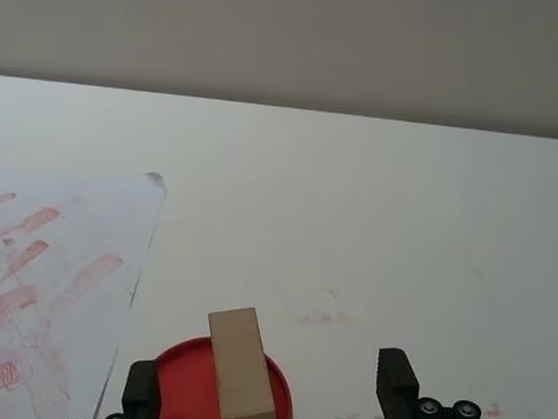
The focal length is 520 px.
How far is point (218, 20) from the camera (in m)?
0.34
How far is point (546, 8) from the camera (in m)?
0.29
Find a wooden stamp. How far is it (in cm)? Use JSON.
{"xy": [240, 382], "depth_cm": 17.9}
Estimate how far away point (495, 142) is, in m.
0.33
